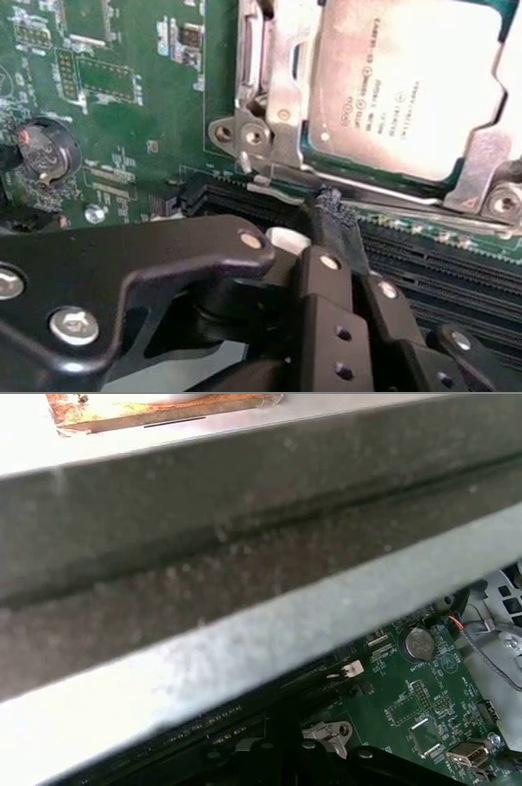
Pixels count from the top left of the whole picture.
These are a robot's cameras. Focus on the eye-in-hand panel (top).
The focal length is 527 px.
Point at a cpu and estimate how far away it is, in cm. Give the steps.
Location: (403, 75)
Edge pixels: (313, 65), (501, 100)
Span in pixels = sqrt((501 - 313)^2 + (100 - 65)^2) = 191 px
Actual span ≈ 4.5 cm
Depth = focal length * actual span / span in pixels = 527 * 4.5 / 191 = 12.4 cm
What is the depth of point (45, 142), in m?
0.18
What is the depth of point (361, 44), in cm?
12.1
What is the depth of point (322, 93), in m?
0.13
